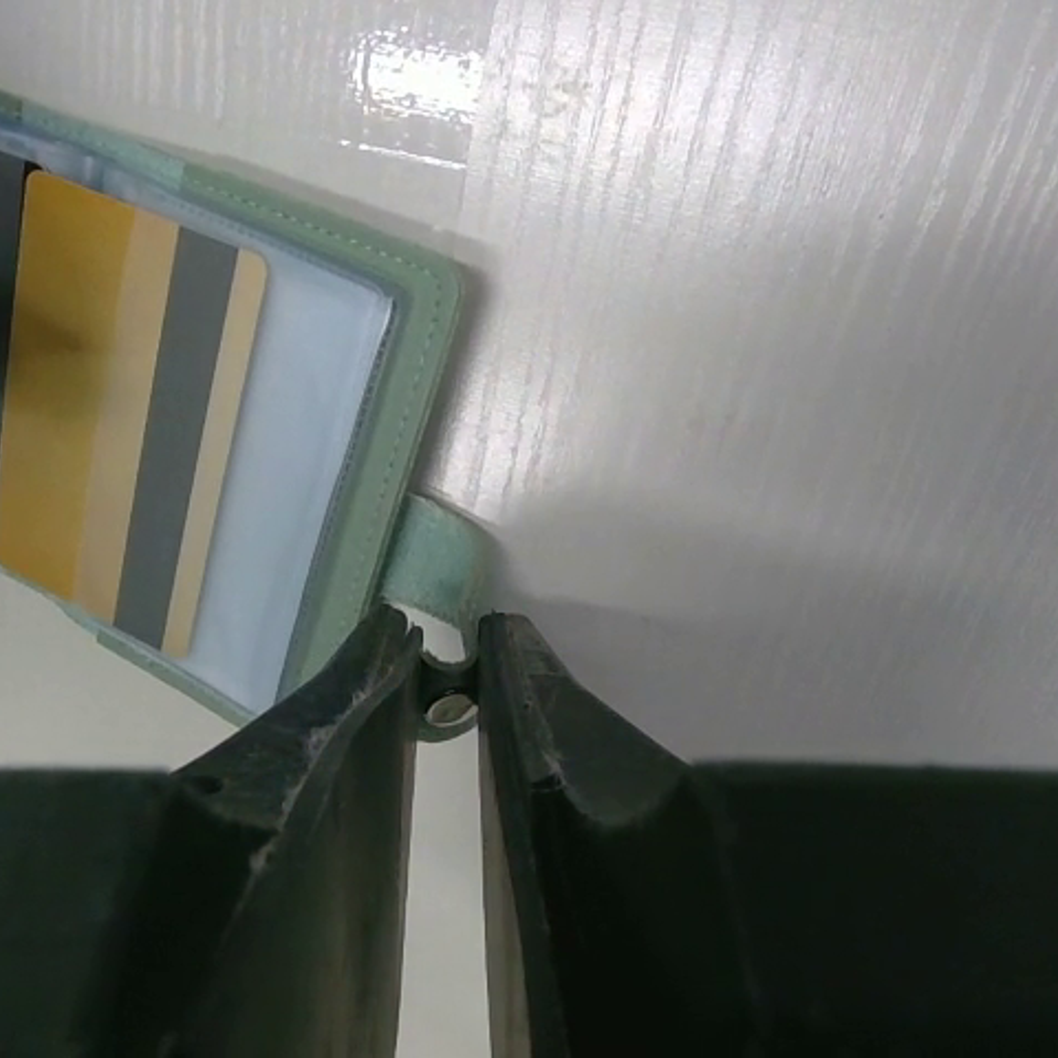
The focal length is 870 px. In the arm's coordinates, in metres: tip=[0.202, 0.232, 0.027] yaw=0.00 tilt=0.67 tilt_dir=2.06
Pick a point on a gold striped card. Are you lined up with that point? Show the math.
Gold striped card: pixel (133, 307)
Where the gripper would land if lowered straight down: (468, 610)
Offset right in the picture ≈ -0.068 m
Offset up in the picture ≈ 0.053 m
Picture right, in the arm's axes = (cos(yaw), sin(yaw)) = (cos(0.00), sin(0.00)) = (1.000, 0.000)
Picture up, in the arm's axes = (-sin(yaw), cos(yaw)) = (0.000, 1.000)
Move = offset right × picture right + offset up × picture up = -0.068 × (1.000, 0.000) + 0.053 × (0.000, 1.000) = (-0.068, 0.053) m
New position = tip + move = (0.202, 0.232) + (-0.068, 0.053) = (0.134, 0.285) m
Length of the move = √((-0.068)² + 0.053²) = 0.086 m
Lined up (within 0.02 m)? 0.086 ≥ 0.02, so no
